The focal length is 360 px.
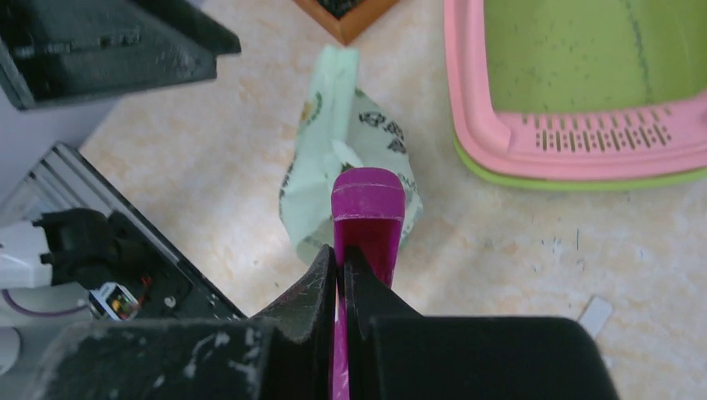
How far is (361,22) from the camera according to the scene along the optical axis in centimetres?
55.0

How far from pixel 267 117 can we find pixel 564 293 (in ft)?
1.560

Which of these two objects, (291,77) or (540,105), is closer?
(540,105)

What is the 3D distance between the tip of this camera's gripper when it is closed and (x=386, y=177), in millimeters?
43

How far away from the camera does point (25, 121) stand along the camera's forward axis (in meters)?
0.600

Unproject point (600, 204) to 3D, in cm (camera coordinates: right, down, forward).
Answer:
(29.7, 0.2, 43.0)

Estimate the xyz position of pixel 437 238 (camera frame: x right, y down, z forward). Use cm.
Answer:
(10.7, 4.6, 46.1)

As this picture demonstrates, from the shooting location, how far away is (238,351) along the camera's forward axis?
32 millimetres

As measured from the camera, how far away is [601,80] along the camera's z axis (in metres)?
0.466

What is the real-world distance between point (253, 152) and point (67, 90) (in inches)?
15.37

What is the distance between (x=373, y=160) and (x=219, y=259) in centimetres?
32.0

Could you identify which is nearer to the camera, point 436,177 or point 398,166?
point 398,166

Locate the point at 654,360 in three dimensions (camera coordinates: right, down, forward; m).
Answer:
(0.319, 0.168, 0.378)

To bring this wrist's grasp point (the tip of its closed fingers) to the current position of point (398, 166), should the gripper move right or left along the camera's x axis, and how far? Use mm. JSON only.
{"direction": "right", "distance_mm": 43}

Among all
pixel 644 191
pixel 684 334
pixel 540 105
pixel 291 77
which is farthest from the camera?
pixel 291 77

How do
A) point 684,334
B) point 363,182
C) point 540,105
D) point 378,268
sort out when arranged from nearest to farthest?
point 363,182 → point 378,268 → point 684,334 → point 540,105

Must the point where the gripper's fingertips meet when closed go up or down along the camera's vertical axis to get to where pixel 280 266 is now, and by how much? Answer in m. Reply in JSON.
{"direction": "down", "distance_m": 0.067}

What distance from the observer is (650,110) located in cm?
36.0

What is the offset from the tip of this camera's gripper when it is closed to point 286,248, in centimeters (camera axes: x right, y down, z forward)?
(-9.0, 4.4, 35.4)

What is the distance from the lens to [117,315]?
0.527m

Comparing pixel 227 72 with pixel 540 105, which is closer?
pixel 540 105

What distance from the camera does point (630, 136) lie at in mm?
350

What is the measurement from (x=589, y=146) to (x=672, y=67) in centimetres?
20.1

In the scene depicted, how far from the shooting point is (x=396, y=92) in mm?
530

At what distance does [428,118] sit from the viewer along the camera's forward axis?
19.99 inches

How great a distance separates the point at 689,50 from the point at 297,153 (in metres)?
0.463

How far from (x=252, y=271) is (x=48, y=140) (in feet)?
1.564
